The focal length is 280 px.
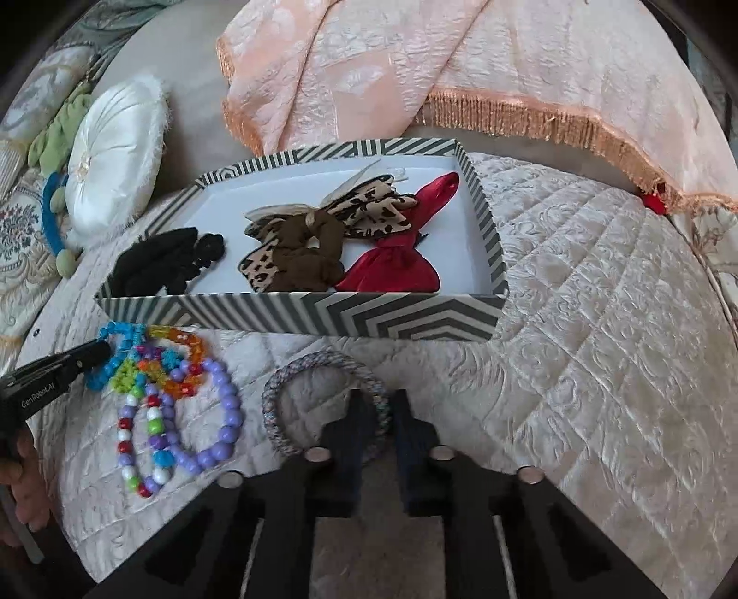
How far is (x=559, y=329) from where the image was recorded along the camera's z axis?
13.8cm

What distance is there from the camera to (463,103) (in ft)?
0.819

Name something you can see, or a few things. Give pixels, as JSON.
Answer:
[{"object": "braided grey elastic band", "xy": [323, 369]}]

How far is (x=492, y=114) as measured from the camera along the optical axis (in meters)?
0.247

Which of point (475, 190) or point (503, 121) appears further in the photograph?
point (503, 121)

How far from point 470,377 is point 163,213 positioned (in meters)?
0.351

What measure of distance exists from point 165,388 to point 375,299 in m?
0.131

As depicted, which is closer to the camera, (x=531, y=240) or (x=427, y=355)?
(x=427, y=355)

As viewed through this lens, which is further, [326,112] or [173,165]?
[173,165]

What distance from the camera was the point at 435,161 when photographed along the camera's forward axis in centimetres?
26.1

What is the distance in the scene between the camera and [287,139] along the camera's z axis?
1.138 feet

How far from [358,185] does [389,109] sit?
20.5 cm

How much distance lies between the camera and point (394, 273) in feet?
0.492

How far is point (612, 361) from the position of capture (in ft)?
0.389

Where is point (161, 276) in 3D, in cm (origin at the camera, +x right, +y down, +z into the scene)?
(-19.0, -4.7, 20.4)

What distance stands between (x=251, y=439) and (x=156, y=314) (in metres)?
0.124

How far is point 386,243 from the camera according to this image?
164 millimetres

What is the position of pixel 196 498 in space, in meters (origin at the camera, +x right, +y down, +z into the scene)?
(-0.045, 0.044, 0.053)
